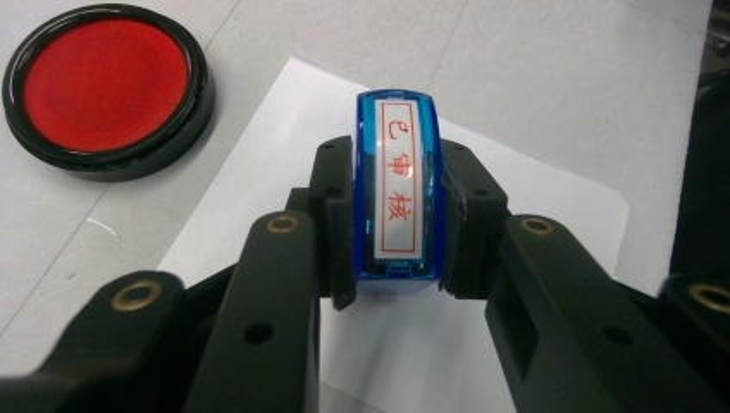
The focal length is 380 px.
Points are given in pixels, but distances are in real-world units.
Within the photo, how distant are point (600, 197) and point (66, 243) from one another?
196 mm

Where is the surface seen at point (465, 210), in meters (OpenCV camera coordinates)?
(0.022, 0.001, 0.084)

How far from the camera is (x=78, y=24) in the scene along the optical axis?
13.9 cm

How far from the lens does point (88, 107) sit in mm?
131

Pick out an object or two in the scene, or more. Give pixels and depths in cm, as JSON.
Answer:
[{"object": "blue stamp", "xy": [396, 193], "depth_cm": 9.7}]

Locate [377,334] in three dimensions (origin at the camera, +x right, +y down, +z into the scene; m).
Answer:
(0.004, 0.043, 0.124)

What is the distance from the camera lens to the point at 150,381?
0.051 metres

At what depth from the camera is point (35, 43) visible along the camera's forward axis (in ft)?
0.442

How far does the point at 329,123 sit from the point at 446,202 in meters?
0.070

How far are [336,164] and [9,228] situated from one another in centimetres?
12.1

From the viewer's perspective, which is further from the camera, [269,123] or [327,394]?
[269,123]

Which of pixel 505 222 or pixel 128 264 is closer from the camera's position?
pixel 505 222

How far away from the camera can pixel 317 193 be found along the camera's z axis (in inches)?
3.42

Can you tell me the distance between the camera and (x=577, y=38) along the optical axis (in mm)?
167

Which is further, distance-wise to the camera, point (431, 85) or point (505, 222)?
point (431, 85)

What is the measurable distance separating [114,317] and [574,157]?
157 mm

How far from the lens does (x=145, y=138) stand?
5.02 inches

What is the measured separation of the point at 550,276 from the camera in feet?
0.210
